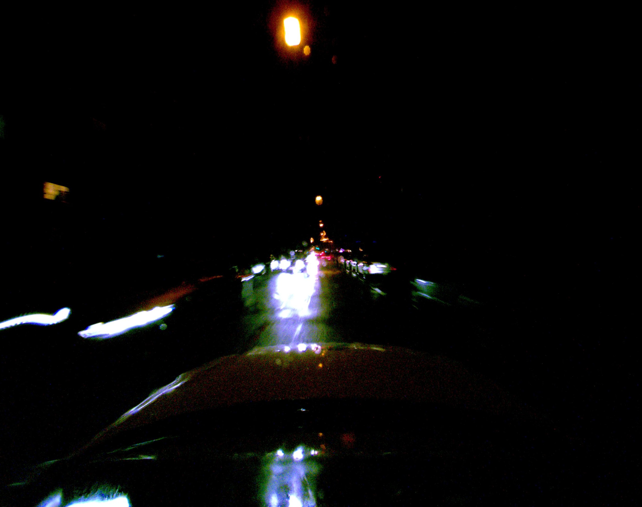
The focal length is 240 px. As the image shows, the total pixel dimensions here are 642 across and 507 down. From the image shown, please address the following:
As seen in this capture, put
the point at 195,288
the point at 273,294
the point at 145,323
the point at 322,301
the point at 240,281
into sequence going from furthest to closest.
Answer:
the point at 273,294, the point at 322,301, the point at 240,281, the point at 195,288, the point at 145,323

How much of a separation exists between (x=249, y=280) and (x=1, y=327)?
5622mm

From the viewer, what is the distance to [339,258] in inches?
1182

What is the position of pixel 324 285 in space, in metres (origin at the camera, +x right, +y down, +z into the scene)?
(-0.05, 1.58, 11.48)

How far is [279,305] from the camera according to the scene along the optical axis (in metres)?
7.13

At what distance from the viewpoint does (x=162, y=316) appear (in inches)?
140

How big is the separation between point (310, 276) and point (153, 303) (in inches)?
523

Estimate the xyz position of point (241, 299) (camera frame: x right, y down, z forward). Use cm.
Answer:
(-230, 128, 655)

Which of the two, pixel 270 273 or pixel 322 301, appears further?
pixel 270 273

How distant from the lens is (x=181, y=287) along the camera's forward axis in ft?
14.0

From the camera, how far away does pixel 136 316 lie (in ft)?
11.2

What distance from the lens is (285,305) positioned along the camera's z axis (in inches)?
285

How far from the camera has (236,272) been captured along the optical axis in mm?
6224

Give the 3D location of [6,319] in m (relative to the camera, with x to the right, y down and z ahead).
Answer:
(-8.32, 1.75, 6.27)

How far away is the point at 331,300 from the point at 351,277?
7703 millimetres

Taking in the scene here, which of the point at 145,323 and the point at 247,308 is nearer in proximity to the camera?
the point at 145,323

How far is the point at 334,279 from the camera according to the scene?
14.4 meters

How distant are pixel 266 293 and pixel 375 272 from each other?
6706mm

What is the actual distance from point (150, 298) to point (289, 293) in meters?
5.64

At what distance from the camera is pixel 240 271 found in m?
6.65

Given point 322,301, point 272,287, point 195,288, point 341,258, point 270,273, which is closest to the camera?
point 195,288

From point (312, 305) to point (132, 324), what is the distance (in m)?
4.53

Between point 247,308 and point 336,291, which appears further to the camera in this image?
point 336,291
